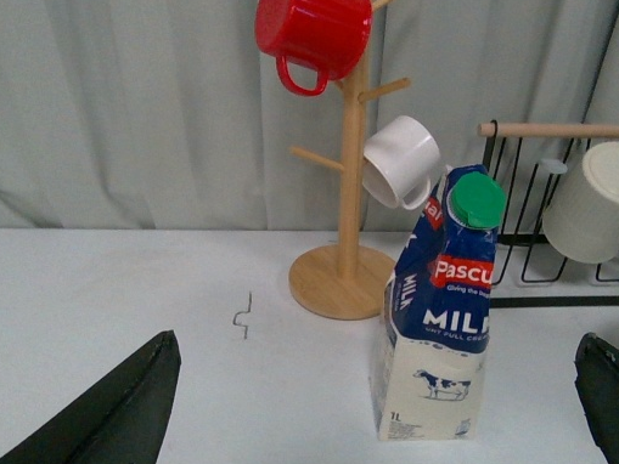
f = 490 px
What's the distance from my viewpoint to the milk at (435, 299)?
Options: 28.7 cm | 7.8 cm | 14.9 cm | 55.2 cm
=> 28.7 cm
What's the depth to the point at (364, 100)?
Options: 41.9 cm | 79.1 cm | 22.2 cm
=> 41.9 cm
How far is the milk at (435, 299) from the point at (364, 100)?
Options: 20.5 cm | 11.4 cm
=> 20.5 cm
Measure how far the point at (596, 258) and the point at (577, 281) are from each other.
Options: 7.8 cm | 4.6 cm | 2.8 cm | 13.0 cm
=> 7.8 cm
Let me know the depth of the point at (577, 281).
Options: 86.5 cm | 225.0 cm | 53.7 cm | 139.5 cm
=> 53.7 cm
